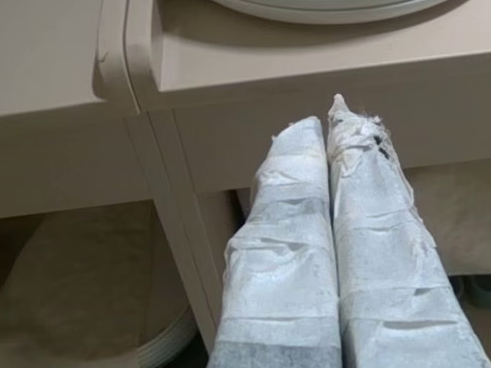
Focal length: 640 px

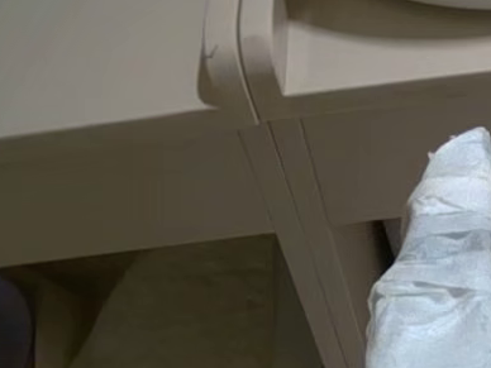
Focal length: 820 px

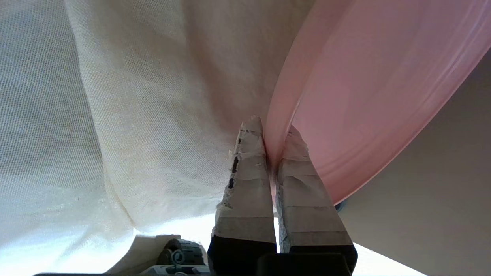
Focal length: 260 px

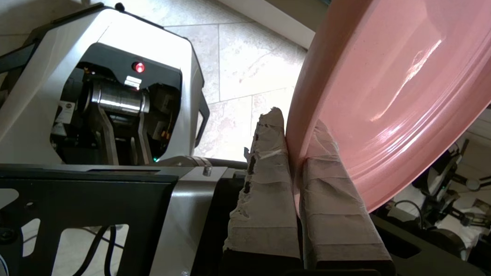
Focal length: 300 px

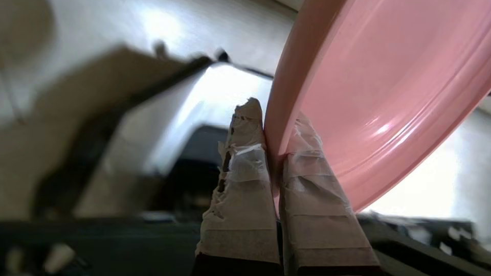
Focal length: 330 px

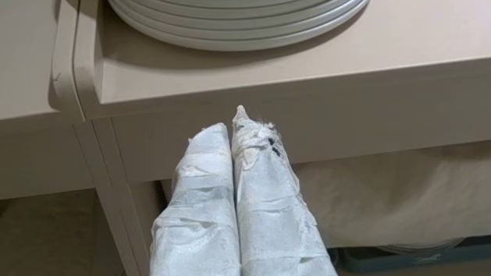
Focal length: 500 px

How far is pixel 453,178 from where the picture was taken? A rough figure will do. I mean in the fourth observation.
Approx. 278 centimetres.

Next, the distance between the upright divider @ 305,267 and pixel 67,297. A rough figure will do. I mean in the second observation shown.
Approx. 46 centimetres.

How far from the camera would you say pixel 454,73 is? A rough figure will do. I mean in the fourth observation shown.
Approx. 19 centimetres.

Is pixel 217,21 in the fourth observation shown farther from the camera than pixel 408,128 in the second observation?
Yes.

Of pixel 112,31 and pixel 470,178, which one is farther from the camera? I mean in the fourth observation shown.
Pixel 470,178.

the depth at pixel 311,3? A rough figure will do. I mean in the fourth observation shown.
Approx. 89 centimetres.

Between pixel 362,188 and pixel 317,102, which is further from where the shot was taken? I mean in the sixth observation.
Pixel 362,188.

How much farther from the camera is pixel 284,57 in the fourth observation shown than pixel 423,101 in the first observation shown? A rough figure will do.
107 centimetres.

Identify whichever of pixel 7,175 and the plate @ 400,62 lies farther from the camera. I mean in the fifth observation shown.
Pixel 7,175.

